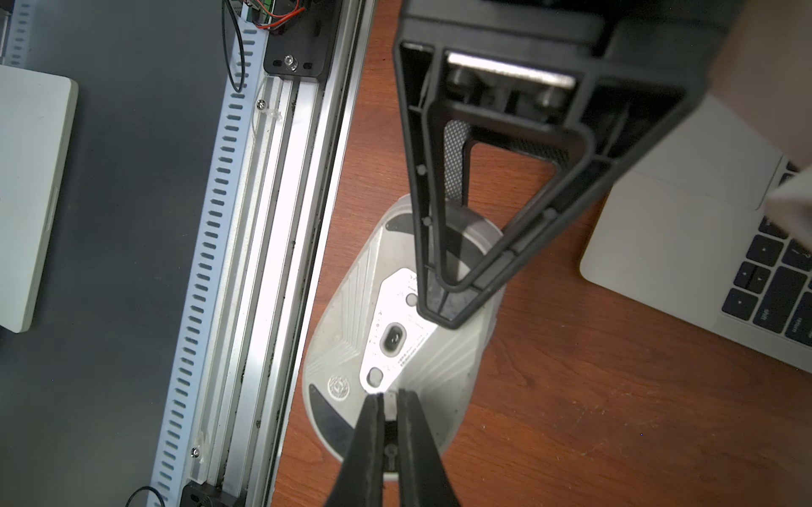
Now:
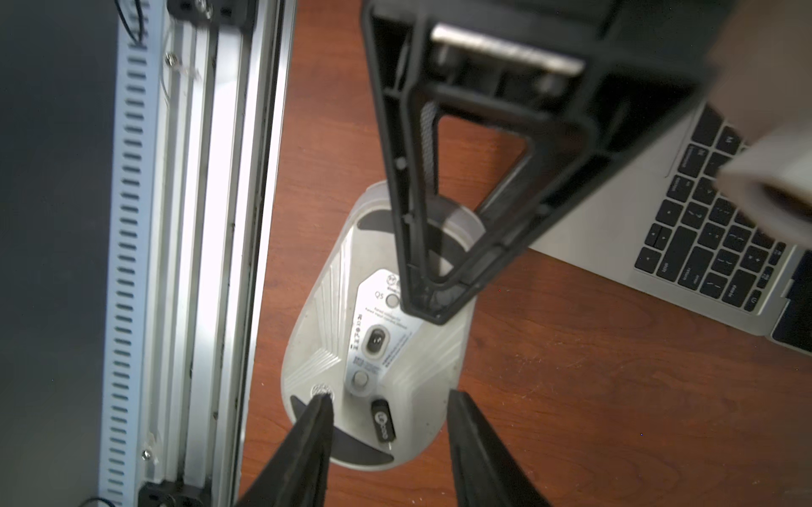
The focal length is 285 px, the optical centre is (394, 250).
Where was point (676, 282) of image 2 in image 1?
[783, 333]
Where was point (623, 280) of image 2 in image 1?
[708, 326]
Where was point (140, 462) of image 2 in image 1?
[188, 459]
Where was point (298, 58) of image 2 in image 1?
[362, 99]
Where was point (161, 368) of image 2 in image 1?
[218, 369]
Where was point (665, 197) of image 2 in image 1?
[757, 232]
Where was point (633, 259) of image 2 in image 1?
[720, 302]
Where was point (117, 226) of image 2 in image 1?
[202, 238]
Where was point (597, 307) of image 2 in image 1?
[674, 355]
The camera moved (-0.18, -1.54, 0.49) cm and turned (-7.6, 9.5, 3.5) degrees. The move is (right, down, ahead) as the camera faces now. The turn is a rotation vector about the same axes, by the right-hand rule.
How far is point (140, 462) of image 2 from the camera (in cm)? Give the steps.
Match in image 1: (188, 459)
Lens distortion: small, but non-square pixels can throw off triangulation
Estimated depth ≈ 29.6 cm
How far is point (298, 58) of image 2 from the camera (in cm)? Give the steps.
Match in image 1: (362, 99)
Lens distortion: small, but non-square pixels can throw off triangulation
Estimated depth ≈ 23.4 cm
